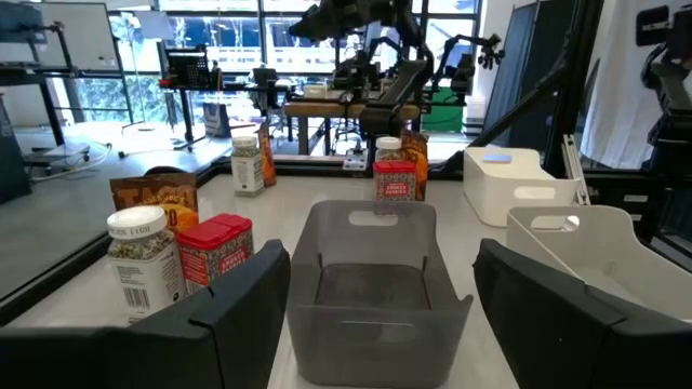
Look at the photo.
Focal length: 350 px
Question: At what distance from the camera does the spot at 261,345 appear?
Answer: That's 80 mm.

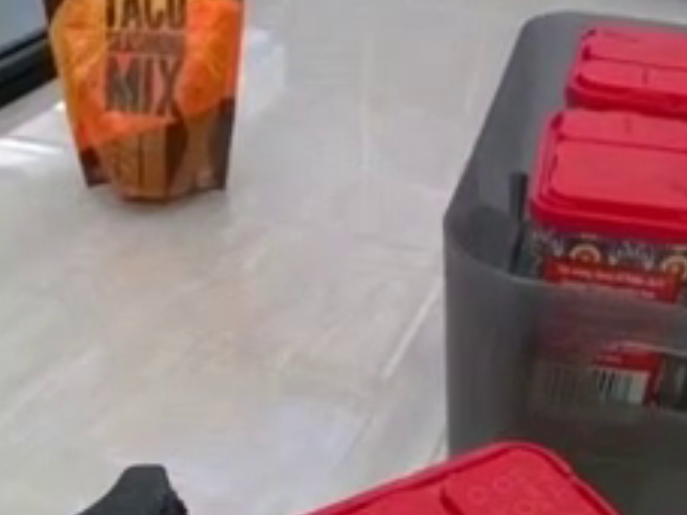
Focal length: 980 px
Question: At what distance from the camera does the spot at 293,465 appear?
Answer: That's 279 mm.

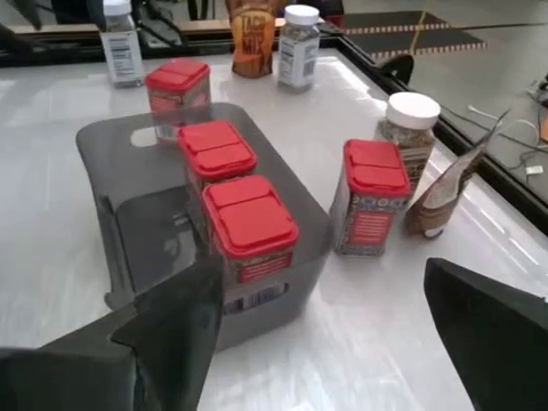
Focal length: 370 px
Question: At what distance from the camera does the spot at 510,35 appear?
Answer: That's 3810 mm.

